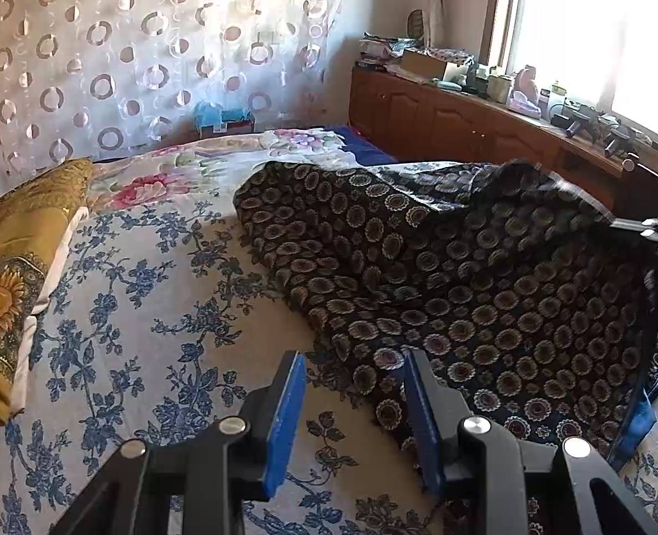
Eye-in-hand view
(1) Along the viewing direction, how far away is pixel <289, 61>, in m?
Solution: 1.78 m.
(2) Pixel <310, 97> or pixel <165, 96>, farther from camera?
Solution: Pixel <310, 97>.
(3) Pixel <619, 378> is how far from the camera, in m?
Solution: 0.15 m.
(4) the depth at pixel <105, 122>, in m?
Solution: 1.47 m.
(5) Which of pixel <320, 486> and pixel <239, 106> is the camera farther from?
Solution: Pixel <239, 106>.
